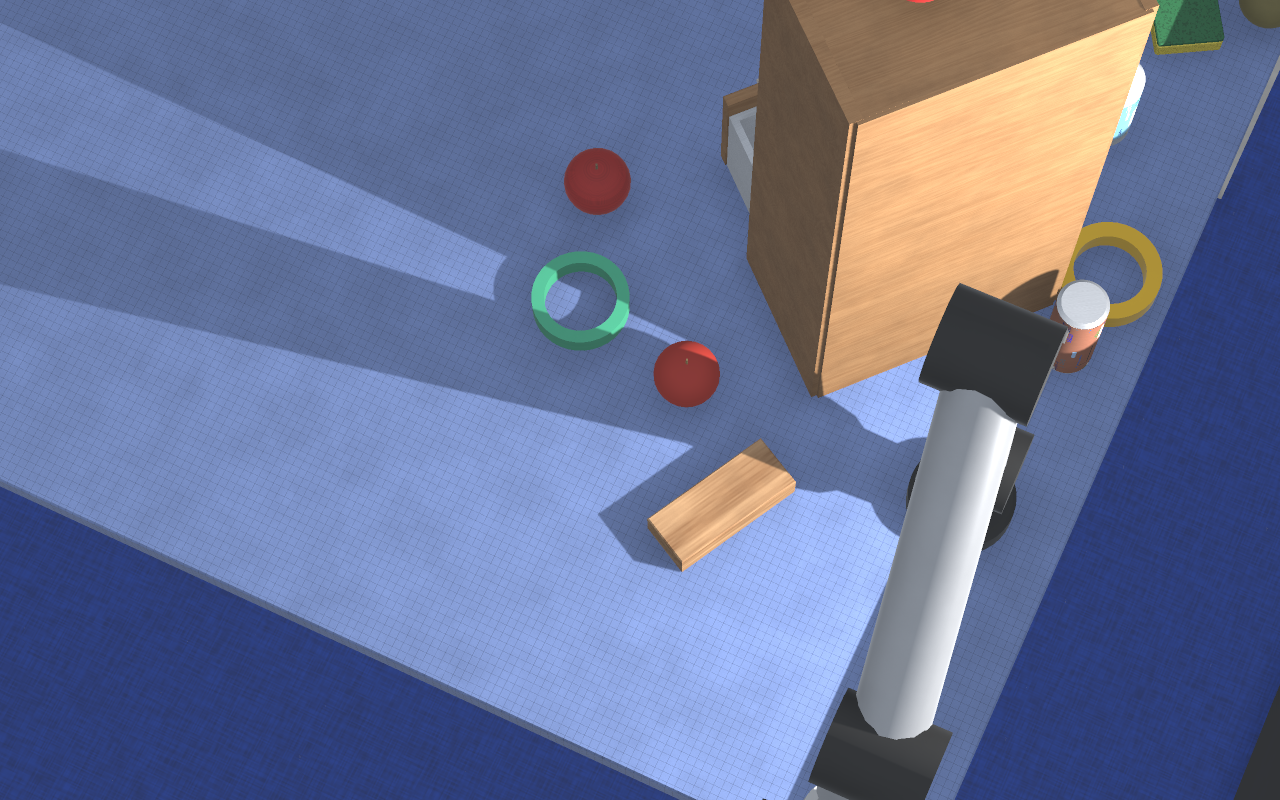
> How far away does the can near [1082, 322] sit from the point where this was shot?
Around 9.1 feet.
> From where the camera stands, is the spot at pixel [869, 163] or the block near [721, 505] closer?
The spot at pixel [869, 163] is closest.
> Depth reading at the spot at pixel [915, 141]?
The spot at pixel [915, 141] sits about 7.8 feet away.
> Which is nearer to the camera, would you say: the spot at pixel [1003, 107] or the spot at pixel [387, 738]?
It's the spot at pixel [1003, 107].
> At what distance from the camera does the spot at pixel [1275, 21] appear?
About 9.9 feet.
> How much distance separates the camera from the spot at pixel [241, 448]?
Roughly 9.5 feet.
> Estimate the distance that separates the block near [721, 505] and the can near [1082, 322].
1.3 feet
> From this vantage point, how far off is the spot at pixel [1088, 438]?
Maybe 9.5 feet.
